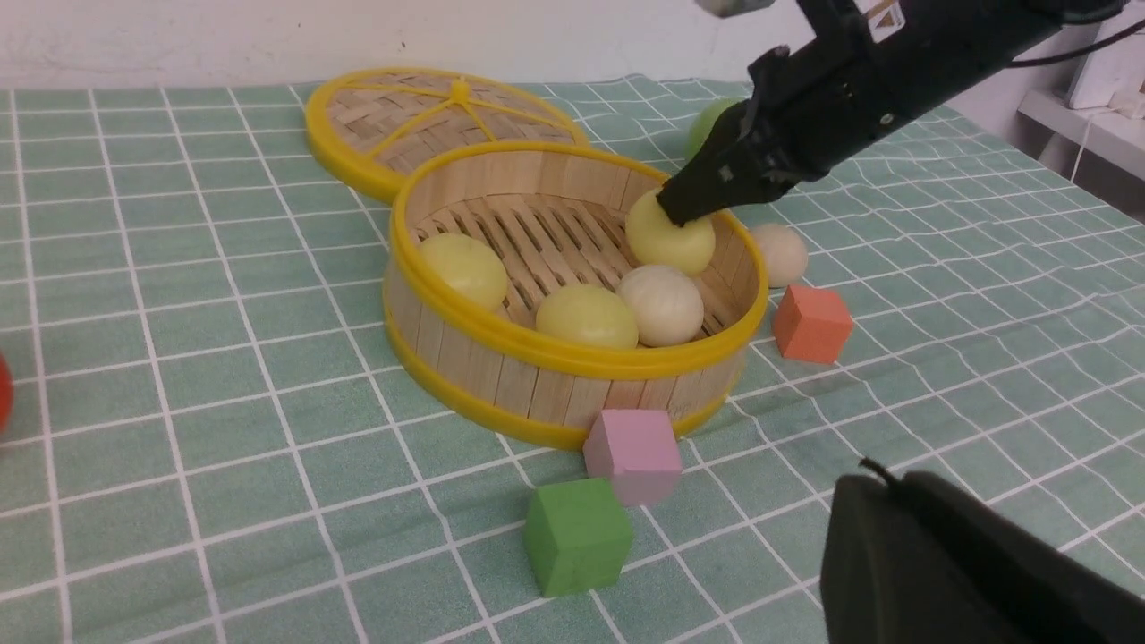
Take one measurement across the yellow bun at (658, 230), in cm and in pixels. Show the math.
Real span ≈ 5.9 cm
Edges: (628, 214), (710, 259)
Apparent span = √((710 - 628)² + (259 - 214)²) = 94 px
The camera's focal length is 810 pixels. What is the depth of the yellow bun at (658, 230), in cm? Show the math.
Depth = focal length × real span / apparent span = 810 × 5.9 / 94 = 50.8 cm
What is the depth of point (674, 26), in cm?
83.0
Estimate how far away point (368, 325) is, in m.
0.456
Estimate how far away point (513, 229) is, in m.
0.519
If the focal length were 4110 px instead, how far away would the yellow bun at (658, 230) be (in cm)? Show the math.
Depth = focal length × real span / apparent span = 4110 × 5.9 / 94 = 258.0 cm
